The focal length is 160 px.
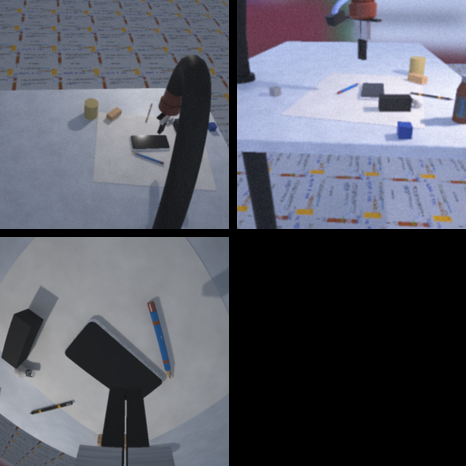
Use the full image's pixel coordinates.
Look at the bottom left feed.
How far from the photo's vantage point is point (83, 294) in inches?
7.47

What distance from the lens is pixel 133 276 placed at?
0.177 metres

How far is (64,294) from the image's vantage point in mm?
190

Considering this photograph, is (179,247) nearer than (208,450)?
Yes

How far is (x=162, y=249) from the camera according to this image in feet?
0.523

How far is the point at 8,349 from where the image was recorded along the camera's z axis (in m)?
0.188

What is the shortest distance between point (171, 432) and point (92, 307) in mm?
310

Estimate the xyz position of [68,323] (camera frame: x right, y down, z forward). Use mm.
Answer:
(-64, -38, 207)

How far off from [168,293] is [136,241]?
79 mm

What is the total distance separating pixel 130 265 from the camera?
172mm

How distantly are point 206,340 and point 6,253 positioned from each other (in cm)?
33.9

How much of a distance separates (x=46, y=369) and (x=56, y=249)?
0.183 metres

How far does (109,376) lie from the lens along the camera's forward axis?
23.1 centimetres

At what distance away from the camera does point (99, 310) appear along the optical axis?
198 millimetres

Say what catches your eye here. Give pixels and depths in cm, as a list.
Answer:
- phone (110, 359): 21.9 cm
- block (21, 337): 17.9 cm
- bulb (24, 372): 22.6 cm
- pencil (160, 337): 20.0 cm

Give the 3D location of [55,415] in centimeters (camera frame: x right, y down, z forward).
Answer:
(-12.6, 13.4, 29.2)
